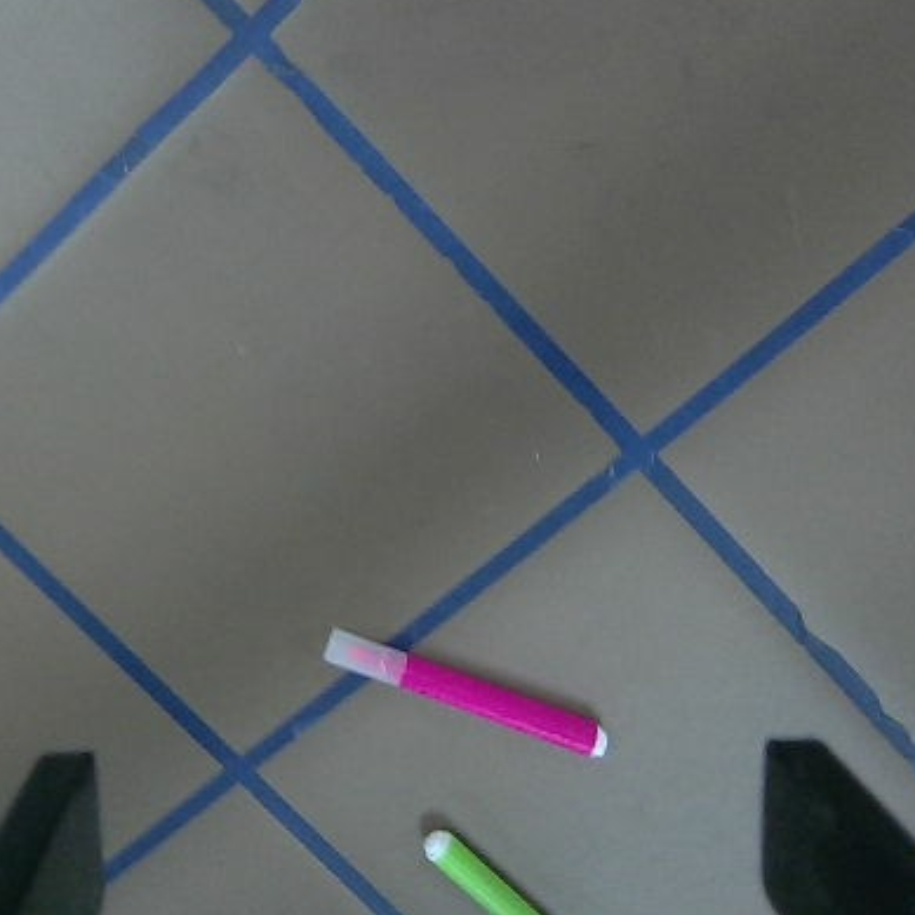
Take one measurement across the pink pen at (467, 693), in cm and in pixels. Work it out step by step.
Actual size ≈ 13.3 cm
Endpoints: (327, 644), (606, 743)
Size in the image = √((606 − 327)² + (743 − 644)²) = 296 px
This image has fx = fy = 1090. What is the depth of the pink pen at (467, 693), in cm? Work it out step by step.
Depth = focal length × actual size / size in the image = 1090 × 13.3 / 296 = 49.0 cm
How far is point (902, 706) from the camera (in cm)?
48.4
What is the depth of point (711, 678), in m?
0.489
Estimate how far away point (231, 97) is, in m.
0.447
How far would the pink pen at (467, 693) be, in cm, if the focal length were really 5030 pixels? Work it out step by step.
Depth = focal length × actual size / size in the image = 5030 × 13.3 / 296 = 226.0 cm
